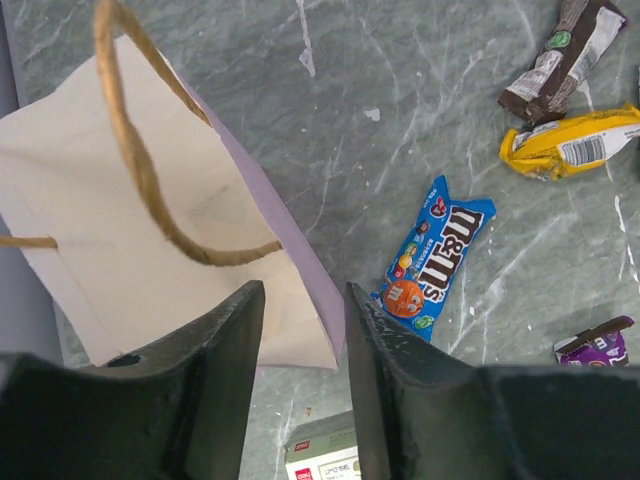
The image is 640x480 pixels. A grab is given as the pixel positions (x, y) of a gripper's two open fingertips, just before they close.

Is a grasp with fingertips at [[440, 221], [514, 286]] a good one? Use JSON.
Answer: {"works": false, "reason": "finger_hits_object"}

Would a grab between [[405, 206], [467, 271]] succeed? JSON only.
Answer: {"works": true}

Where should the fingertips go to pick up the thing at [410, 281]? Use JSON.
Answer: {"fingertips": [[393, 232], [468, 271]]}

